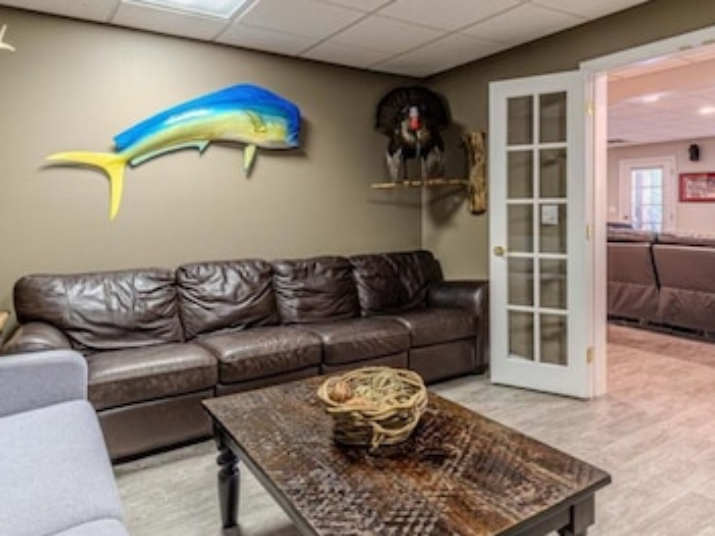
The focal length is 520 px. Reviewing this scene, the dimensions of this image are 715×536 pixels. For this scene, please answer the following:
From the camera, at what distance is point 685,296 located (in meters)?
4.65

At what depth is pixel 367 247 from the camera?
4.44 meters

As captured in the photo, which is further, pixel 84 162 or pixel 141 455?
pixel 84 162

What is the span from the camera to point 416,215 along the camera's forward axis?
467 cm

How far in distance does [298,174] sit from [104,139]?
4.39ft

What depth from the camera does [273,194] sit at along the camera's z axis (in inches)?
156

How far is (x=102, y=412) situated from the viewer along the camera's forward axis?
2.60m

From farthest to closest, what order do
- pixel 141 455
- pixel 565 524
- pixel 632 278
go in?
pixel 632 278 → pixel 141 455 → pixel 565 524

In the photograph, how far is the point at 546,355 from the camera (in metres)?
3.56

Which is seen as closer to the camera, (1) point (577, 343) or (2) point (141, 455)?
(2) point (141, 455)

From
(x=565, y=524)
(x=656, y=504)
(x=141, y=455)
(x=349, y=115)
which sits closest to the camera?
(x=565, y=524)

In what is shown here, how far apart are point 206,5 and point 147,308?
1.83m

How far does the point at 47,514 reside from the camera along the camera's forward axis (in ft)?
4.60

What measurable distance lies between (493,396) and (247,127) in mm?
2543

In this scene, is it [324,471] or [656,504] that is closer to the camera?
[324,471]

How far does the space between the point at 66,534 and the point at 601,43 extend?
350cm

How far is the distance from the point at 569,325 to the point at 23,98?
3.63m

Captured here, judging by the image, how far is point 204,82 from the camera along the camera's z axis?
3609mm

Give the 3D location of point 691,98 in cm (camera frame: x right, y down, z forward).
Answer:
(361, -183, 516)

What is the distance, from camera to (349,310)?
3.89 metres

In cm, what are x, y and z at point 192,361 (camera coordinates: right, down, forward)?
(-83, 47, 280)

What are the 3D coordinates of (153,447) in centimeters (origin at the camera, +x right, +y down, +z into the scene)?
(-99, 87, 275)

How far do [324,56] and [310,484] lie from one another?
3.28m
